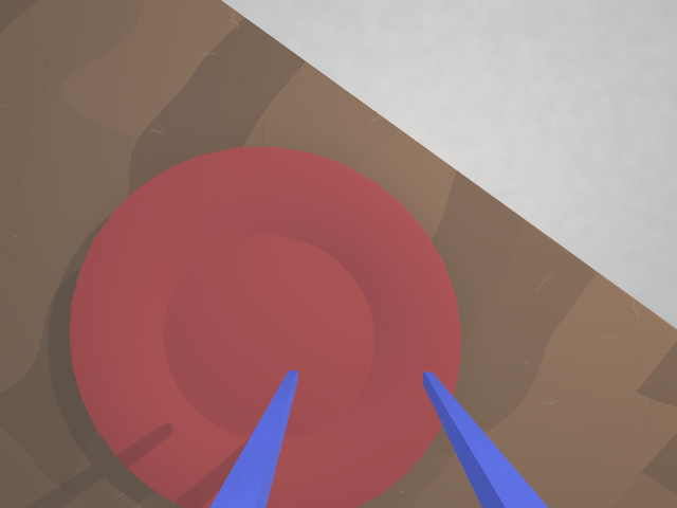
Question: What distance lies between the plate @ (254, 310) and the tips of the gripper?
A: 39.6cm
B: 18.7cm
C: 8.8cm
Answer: C: 8.8cm

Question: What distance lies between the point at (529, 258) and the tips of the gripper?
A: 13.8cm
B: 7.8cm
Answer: A: 13.8cm

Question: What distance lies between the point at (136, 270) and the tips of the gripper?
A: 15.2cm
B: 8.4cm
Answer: A: 15.2cm

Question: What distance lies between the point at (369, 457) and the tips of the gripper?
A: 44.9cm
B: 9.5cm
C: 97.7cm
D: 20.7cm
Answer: B: 9.5cm

